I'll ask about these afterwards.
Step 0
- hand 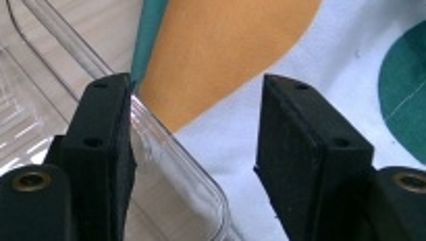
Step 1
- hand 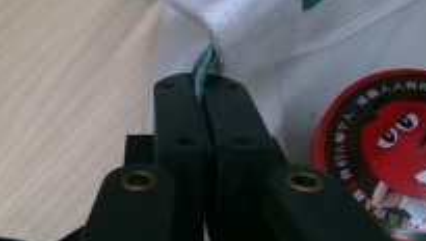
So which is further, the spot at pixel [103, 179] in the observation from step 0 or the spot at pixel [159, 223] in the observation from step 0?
The spot at pixel [159, 223] in the observation from step 0

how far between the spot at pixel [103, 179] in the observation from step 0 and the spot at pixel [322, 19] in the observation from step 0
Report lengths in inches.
About 5.0 in

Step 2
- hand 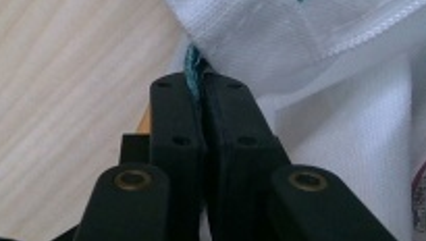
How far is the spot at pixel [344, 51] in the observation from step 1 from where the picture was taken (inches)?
About 10.0 in

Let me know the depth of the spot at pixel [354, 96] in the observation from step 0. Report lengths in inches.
About 7.7 in

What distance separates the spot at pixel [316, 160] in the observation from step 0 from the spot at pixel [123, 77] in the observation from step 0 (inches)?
About 2.0 in

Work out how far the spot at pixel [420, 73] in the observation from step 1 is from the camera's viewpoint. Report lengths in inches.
About 6.6 in

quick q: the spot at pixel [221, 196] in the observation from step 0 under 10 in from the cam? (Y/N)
Y

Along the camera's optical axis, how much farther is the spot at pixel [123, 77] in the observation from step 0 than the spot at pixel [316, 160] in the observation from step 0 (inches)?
About 1.1 in

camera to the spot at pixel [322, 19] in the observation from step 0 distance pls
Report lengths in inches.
About 7.0 in

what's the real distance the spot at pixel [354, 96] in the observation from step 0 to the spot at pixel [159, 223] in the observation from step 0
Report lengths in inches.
About 3.8 in

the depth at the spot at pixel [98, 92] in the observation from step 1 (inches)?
About 10.2 in

